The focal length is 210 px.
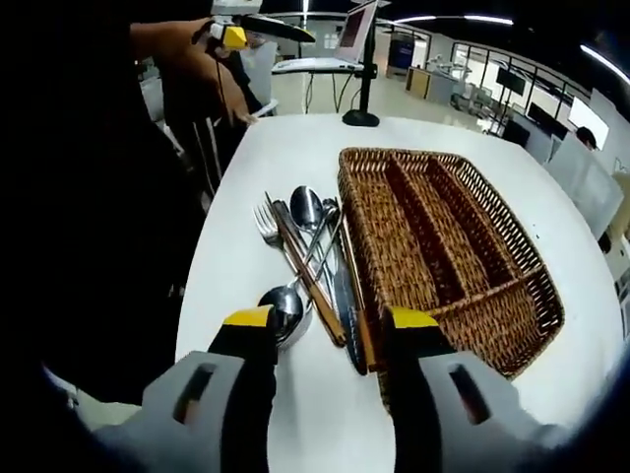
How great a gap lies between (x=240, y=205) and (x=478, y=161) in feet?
1.877

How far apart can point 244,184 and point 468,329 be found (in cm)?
37.2

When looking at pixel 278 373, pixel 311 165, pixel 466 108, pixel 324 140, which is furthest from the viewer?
pixel 466 108

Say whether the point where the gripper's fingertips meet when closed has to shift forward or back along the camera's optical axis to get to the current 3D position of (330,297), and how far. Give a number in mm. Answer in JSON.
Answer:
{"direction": "forward", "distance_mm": 72}

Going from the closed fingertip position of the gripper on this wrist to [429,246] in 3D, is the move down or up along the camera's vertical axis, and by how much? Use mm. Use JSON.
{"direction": "up", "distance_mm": 24}

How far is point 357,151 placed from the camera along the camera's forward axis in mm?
309

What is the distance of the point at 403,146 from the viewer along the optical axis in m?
0.433

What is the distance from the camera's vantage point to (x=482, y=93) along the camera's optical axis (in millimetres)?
3393

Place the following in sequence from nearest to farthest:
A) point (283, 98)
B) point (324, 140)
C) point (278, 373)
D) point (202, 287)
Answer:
point (278, 373)
point (202, 287)
point (324, 140)
point (283, 98)

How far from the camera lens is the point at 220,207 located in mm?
284

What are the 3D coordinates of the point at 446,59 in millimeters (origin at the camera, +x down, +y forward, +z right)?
(-4215, 3556, 3163)

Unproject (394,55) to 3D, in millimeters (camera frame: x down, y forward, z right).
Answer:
(-4781, 4439, 1982)

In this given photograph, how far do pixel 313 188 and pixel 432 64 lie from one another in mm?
6045

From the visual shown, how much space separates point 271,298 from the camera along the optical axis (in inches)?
7.13

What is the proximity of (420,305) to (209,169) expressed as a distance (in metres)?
0.597

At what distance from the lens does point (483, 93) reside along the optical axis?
3385 millimetres

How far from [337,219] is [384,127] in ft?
1.228

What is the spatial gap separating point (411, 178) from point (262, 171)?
261 millimetres

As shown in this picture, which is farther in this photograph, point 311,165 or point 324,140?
point 324,140

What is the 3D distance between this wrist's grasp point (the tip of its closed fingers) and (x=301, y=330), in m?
0.076

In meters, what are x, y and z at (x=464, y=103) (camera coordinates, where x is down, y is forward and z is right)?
(-2.852, 3.710, 3.396)

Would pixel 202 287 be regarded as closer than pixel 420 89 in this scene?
Yes

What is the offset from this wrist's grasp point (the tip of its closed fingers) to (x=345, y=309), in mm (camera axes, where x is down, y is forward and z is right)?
(32, 61, 7)

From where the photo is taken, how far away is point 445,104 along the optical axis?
13.054ft

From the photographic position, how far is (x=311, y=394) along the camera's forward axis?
5.20 inches

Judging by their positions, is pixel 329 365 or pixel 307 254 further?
pixel 307 254

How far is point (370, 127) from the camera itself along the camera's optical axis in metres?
0.502
